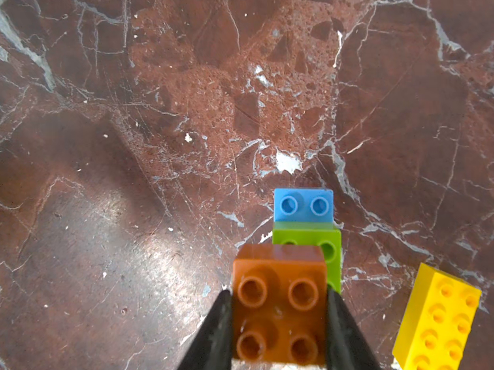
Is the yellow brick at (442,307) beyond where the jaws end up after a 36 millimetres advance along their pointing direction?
Yes.

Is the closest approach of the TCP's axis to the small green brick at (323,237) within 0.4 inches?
No.

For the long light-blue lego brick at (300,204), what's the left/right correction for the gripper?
Right by 1.1 centimetres.

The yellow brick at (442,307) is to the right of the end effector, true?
Yes.

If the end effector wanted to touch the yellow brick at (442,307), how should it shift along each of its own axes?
Right by 10.6 centimetres, down by 7.5 centimetres, forward by 5.1 centimetres.

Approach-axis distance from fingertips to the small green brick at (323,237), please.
Approximately 3.0 centimetres.

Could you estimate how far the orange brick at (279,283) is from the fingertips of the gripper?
Approximately 1.2 centimetres.

